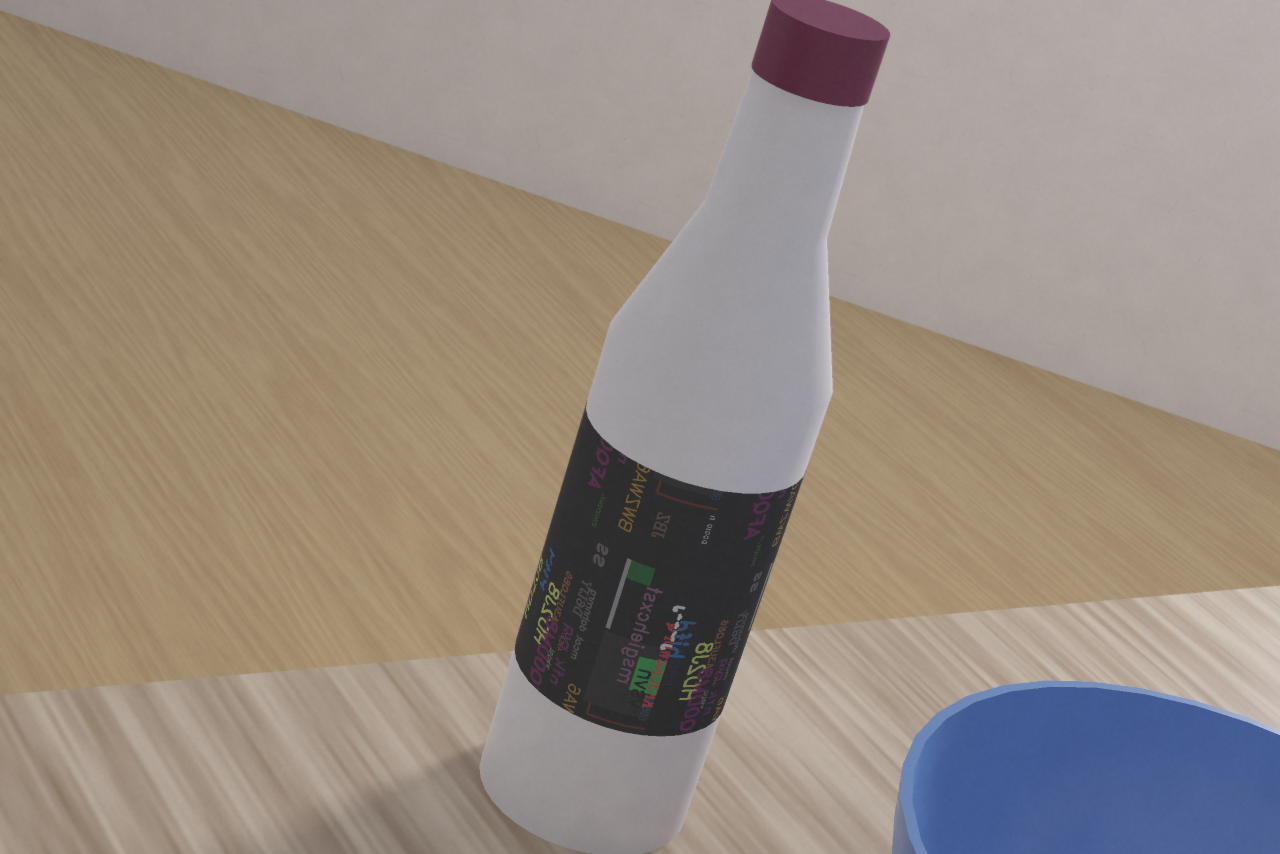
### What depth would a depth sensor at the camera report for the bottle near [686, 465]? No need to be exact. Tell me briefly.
The bottle near [686, 465] sits about 58 centimetres away.

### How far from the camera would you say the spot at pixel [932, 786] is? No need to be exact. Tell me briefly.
It's 61 centimetres away.

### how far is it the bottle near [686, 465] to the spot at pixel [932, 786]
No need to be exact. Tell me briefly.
Roughly 11 centimetres in a straight line.

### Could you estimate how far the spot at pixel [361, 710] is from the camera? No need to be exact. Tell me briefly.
About 66 centimetres.

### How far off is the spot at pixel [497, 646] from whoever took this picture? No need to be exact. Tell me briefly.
That's 250 centimetres.

